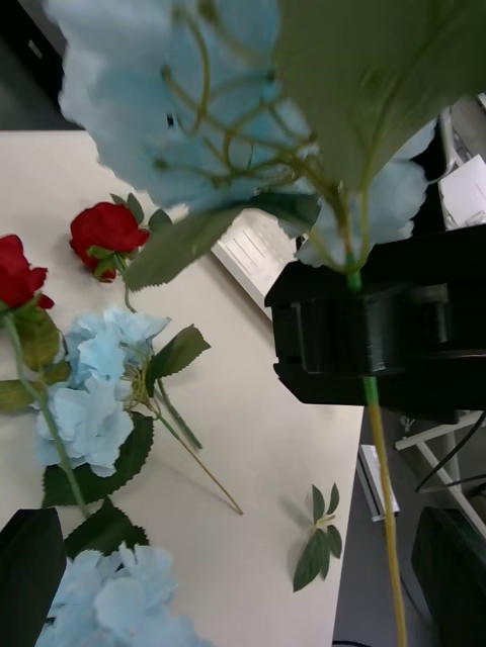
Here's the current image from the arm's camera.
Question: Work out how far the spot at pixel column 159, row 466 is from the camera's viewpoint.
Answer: 415 millimeters

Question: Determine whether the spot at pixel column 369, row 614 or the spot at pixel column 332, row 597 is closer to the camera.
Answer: the spot at pixel column 332, row 597

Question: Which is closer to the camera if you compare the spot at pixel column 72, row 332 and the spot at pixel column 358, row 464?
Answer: the spot at pixel column 72, row 332

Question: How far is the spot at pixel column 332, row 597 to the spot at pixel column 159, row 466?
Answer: 299 millimeters

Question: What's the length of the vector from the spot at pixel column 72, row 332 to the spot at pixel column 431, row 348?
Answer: 326 millimeters

